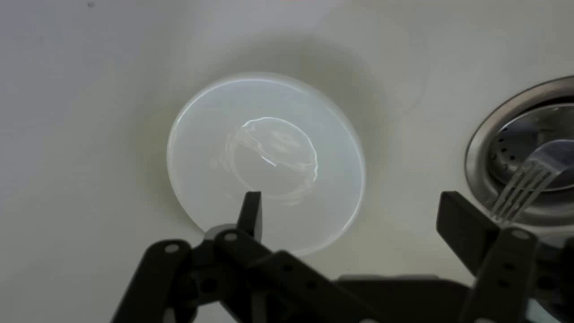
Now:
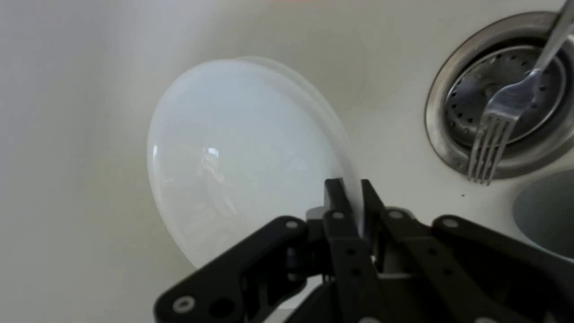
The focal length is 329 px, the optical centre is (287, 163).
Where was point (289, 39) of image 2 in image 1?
[359, 39]
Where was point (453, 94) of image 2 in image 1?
[504, 129]
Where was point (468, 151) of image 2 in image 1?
[500, 189]
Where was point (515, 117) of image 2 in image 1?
[558, 171]
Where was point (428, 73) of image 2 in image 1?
[485, 106]
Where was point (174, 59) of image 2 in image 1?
[243, 29]
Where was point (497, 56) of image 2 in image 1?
[561, 107]
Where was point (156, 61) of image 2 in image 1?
[226, 27]
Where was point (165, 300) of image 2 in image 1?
on the gripper
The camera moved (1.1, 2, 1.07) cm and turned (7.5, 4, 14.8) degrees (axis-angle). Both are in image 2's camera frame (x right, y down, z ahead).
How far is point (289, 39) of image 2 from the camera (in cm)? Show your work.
Same point in image 1: (359, 39)
Lens distortion: small
Without the rotation = (359, 39) rotated by (-7.5, -4, -14.8) degrees = (306, 76)
Parallax in y = 76 - 39 = 37 px
Pixels from centre = 76 - 163 = -87 px
Depth = (focal length * move down - pixels from centre * move ahead) / parallax = (329 * 2 - (-87) * 1.07) / 37 = (658 - (-93.09)) / 37 = 751.09 / 37 = 20.3 cm
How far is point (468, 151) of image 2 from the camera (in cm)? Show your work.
Same point in image 1: (500, 189)
Lens distortion: small
Without the rotation = (500, 189) rotated by (-7.5, -4, -14.8) degrees = (475, 179)
Parallax in y = 179 - 151 = 28 px
Pixels from centre = 179 - 163 = 16 px
Depth = (focal length * move down - pixels from centre * move ahead) / parallax = (329 * 2 - 16 * 1.07) / 28 = (658 - 17.12) / 28 = 640.88 / 28 = 22.9 cm
